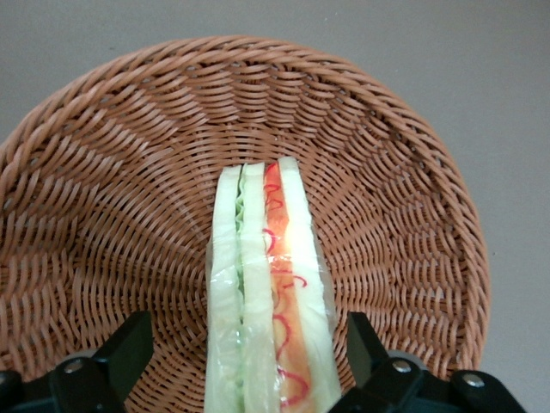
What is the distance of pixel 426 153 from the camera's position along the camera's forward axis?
0.194 meters

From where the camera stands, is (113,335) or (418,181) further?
(418,181)

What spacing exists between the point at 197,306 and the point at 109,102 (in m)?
0.131

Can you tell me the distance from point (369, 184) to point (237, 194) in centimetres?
10.0

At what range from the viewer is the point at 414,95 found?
0.256 meters

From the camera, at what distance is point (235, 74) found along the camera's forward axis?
186 mm

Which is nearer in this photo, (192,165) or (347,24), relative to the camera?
(192,165)

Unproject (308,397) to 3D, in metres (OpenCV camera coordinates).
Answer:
(0.011, 0.067, 0.118)

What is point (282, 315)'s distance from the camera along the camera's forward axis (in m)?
0.135

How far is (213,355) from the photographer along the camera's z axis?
5.15 inches

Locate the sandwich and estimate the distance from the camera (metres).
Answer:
(266, 284), 0.143 metres

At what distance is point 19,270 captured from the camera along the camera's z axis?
18.3 centimetres

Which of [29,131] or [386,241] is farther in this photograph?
[386,241]

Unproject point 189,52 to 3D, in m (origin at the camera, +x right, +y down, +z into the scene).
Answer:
(-0.046, -0.083, 0.174)

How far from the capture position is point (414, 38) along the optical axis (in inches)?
10.04

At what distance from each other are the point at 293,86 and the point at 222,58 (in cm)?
4.3

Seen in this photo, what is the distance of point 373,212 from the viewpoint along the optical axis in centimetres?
23.4

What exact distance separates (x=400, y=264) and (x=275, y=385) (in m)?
0.147
